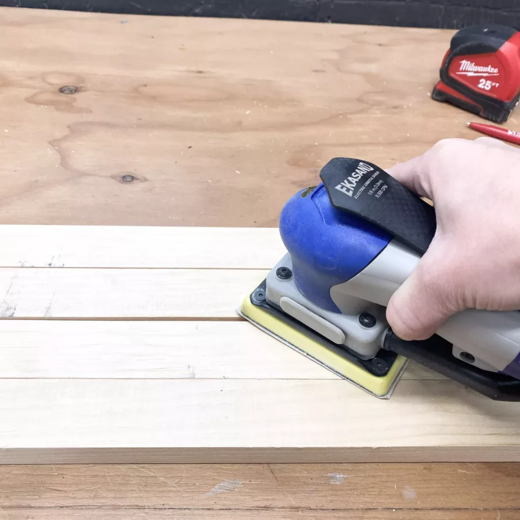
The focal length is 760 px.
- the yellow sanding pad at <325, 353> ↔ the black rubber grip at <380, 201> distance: 10.0 centimeters
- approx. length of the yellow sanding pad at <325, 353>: 9.8 centimeters
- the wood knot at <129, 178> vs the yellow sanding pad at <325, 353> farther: the wood knot
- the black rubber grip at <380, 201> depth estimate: 37.9 centimeters
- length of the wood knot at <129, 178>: 2.6 centimeters
